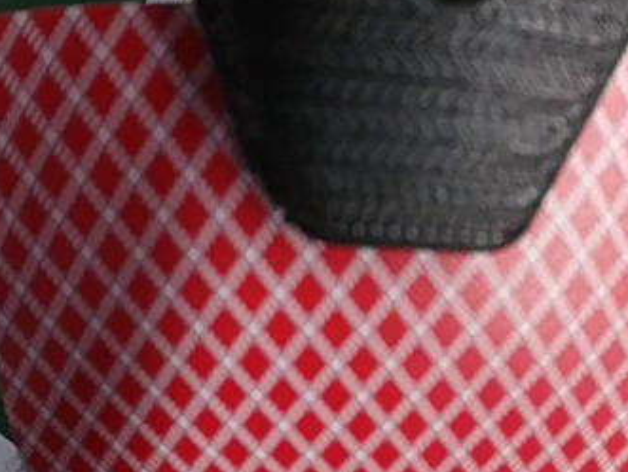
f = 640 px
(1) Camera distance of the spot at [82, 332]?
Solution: approximately 4.8 cm
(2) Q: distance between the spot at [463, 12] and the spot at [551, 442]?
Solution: approximately 3.4 cm
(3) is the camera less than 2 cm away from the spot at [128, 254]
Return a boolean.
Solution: false
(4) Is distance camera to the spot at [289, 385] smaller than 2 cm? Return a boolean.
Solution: false
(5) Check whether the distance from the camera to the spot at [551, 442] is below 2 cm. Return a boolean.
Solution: false
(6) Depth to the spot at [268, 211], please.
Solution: approximately 4.4 cm
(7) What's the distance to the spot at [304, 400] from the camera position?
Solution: approximately 4.8 cm
